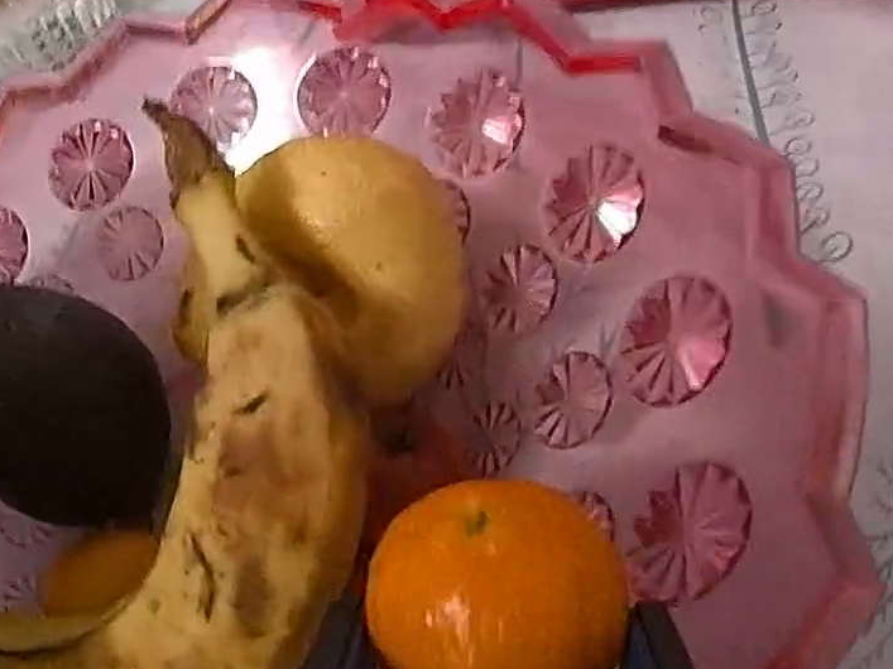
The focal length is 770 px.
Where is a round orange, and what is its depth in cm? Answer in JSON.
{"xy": [495, 591], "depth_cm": 9.8}
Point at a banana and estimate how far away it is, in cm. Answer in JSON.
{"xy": [257, 552], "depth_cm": 12.2}
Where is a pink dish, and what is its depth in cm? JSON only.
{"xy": [657, 357], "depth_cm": 16.2}
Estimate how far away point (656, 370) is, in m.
0.162
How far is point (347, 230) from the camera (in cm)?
15.5
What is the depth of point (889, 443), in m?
0.190
